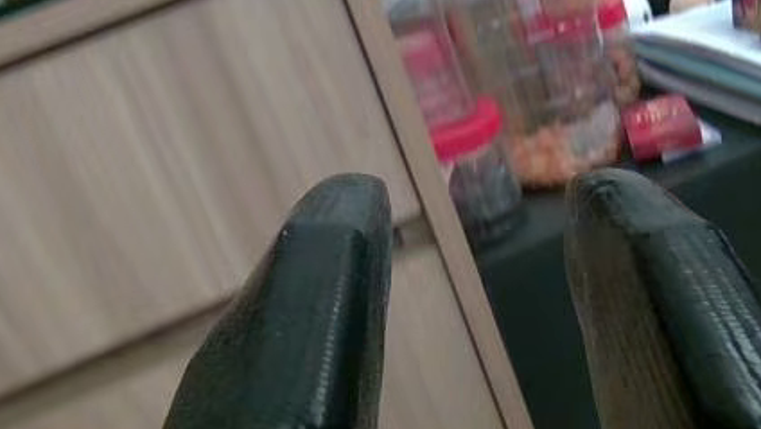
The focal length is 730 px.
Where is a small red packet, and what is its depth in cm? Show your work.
Position in the image: (661, 126)
Edge pixels: (627, 136), (697, 118)
Size in the image = √((697 - 627)² + (136 - 118)²) = 72 px
Real size ≈ 6.9 cm
Depth = focal length × real size / size in the image = 730 × 6.9 / 72 = 70.0 cm
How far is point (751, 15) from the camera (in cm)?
76.1
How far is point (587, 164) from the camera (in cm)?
72.0
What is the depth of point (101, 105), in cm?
35.4
